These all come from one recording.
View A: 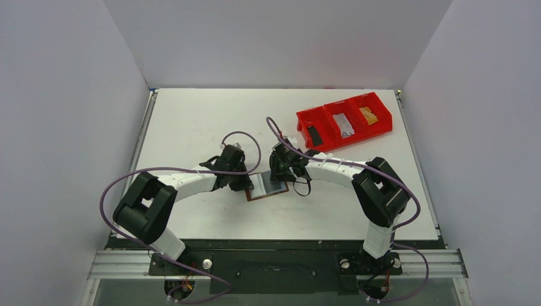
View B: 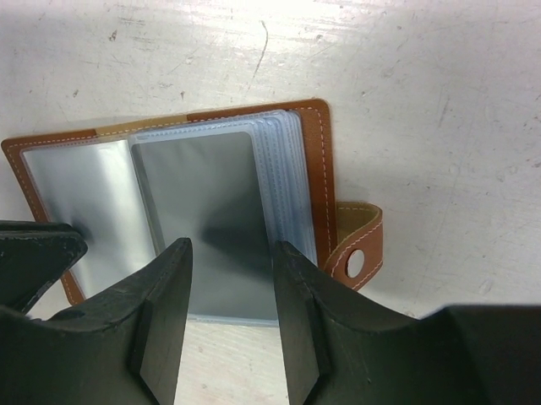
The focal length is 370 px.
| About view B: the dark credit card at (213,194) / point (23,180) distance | 11.2 cm |
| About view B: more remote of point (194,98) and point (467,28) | point (194,98) |
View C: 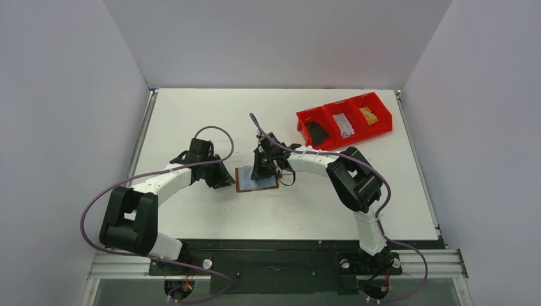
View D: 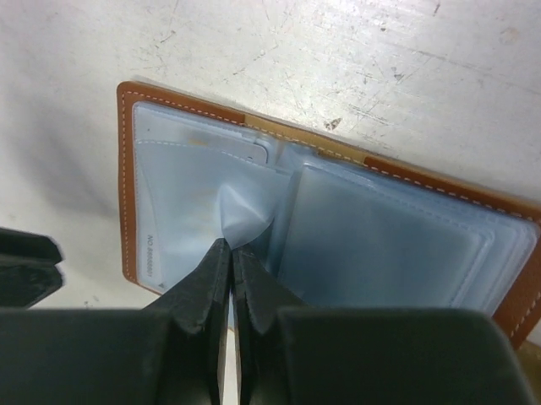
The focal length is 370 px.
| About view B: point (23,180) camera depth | 18.5 cm |
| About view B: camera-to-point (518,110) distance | 12.8 cm |
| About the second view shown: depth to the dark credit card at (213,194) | 15.7 cm |
